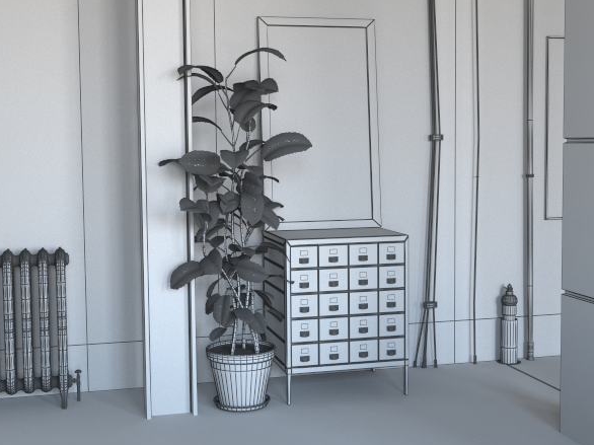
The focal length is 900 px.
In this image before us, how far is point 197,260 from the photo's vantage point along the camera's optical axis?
599cm

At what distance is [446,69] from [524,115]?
0.69 meters

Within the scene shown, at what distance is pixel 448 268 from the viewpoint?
6467 mm

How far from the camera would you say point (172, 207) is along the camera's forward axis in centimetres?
527

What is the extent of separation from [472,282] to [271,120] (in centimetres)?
191

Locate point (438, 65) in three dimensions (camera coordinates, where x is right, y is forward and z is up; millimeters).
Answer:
(995, 6319, 1106)

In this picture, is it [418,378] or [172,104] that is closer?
[172,104]

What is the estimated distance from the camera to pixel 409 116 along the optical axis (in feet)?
20.7

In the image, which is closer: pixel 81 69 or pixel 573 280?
pixel 573 280

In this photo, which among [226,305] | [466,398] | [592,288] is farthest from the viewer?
[466,398]

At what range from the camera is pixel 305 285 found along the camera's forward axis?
5.49 metres

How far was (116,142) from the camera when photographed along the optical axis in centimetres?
579

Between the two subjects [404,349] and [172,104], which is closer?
[172,104]

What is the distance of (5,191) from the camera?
5636mm

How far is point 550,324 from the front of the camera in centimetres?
672

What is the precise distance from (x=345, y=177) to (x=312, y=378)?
54.6 inches

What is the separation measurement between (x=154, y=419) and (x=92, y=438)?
17.4 inches

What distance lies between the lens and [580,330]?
4.76 m

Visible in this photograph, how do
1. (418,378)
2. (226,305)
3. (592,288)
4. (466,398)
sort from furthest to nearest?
1. (418,378)
2. (466,398)
3. (226,305)
4. (592,288)

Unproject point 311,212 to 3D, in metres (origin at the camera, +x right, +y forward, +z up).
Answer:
(0.10, 6.03, 0.07)

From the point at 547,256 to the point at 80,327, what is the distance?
3.39m

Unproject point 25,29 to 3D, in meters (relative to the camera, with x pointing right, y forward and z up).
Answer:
(-1.70, 5.59, 1.21)

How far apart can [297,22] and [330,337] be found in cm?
209
